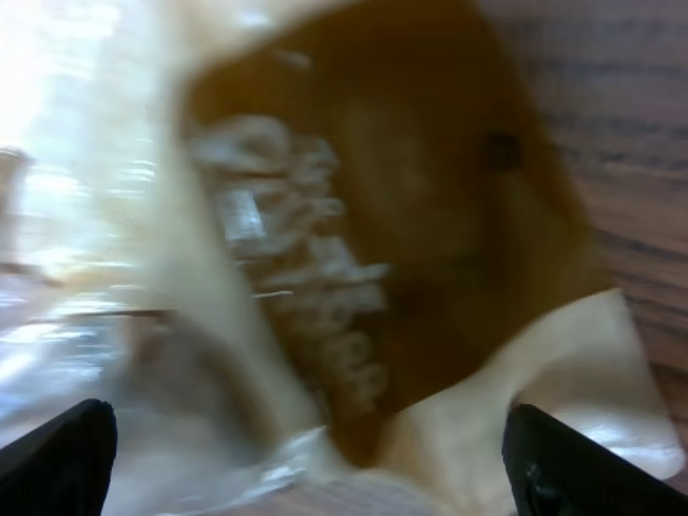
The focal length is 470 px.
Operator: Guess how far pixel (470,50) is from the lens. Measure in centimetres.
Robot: 8.7 centimetres
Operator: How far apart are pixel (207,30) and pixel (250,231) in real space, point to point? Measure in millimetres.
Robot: 44 millimetres
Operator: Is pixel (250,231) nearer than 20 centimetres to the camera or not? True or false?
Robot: True
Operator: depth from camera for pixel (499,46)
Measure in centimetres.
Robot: 8.6 centimetres
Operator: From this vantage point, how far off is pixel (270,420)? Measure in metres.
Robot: 0.121 metres
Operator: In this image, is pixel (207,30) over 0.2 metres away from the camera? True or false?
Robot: False
